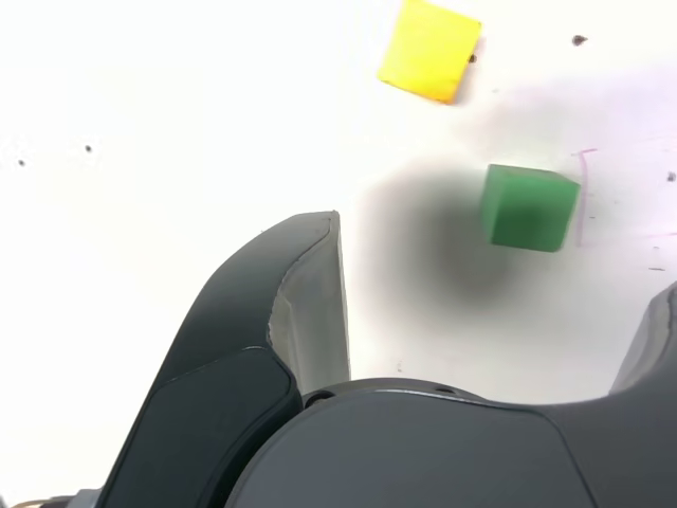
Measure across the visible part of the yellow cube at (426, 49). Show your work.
Actual size ≈ 4.0 cm
Edges: (391, 37), (467, 65)
Apparent size = √((467 − 391)² + (65 − 37)²) = 81 px
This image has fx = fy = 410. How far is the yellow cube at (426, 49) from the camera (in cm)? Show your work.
Depth = focal length × actual size / apparent size = 410 × 4.0 / 81 = 20.2 cm
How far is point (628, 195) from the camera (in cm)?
25.3
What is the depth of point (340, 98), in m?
0.255
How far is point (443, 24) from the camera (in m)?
0.199
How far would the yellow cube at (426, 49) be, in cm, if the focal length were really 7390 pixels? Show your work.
Depth = focal length × actual size / apparent size = 7390 × 4.0 / 81 = 364.9 cm
